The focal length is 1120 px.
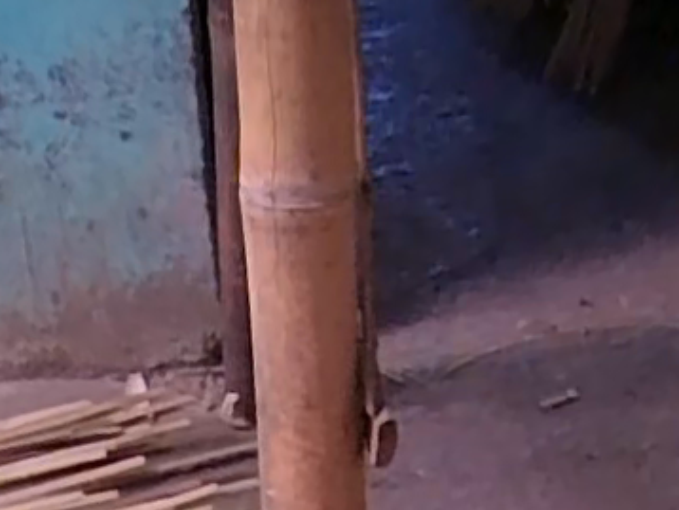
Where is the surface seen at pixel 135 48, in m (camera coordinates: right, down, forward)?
(-0.182, -0.185, 0.994)

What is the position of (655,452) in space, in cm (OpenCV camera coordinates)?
(27.7, 17.6, 102.9)

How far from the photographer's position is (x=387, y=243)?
1450 mm

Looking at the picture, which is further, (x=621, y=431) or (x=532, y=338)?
(x=532, y=338)

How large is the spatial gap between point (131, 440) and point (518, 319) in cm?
45.3

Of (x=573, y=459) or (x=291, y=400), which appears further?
(x=573, y=459)

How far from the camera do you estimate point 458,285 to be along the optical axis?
133.0 cm

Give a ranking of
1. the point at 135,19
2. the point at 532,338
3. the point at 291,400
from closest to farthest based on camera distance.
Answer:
the point at 291,400
the point at 135,19
the point at 532,338

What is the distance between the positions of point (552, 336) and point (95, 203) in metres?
0.496

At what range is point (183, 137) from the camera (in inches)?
41.54

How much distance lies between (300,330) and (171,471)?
0.461 m

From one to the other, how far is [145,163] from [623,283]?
55.4 centimetres

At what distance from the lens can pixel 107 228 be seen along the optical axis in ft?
3.493

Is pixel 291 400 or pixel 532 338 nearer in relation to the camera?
pixel 291 400

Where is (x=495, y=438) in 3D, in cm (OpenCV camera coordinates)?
(14.3, 17.1, 105.6)

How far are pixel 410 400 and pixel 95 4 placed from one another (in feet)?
1.569

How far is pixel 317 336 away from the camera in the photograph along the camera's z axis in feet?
1.897

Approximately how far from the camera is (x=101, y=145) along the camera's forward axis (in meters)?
1.029

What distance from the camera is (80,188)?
1.040m

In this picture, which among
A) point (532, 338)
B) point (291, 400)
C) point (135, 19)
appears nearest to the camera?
point (291, 400)

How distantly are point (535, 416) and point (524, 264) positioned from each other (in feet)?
0.941

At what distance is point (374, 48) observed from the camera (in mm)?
2210

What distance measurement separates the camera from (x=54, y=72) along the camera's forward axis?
3.230 feet
